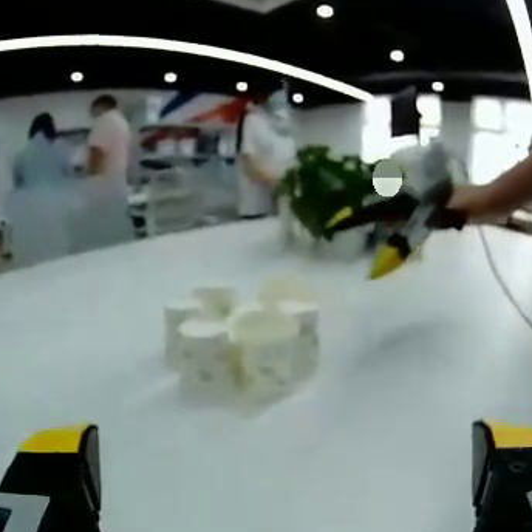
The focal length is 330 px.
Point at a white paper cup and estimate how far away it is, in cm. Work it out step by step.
Location: (266, 334)
Edge pixels: (238, 356), (294, 356)
Size in the image = 294 - 238 = 56 px
True size ~ 6.0 cm
Depth = focal length * true size / size in the image = 330 * 6.0 / 56 = 35.4 cm
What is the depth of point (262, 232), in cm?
125.2
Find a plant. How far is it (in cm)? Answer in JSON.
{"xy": [325, 183], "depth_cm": 78.9}
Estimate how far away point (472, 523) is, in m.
0.19
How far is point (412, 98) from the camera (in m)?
1.87
